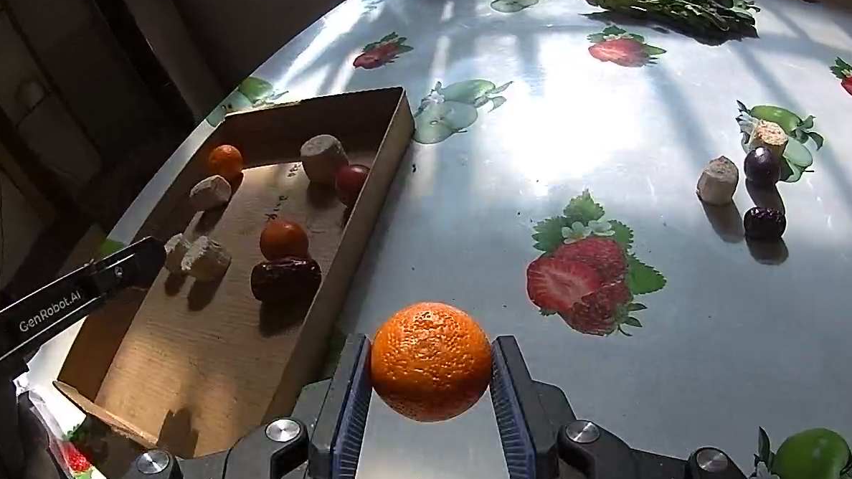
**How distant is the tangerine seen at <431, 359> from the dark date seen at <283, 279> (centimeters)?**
16.5cm

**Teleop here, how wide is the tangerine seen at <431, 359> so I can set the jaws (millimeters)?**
31mm

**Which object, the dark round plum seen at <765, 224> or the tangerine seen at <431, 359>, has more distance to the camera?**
the dark round plum

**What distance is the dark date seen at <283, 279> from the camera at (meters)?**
0.248m

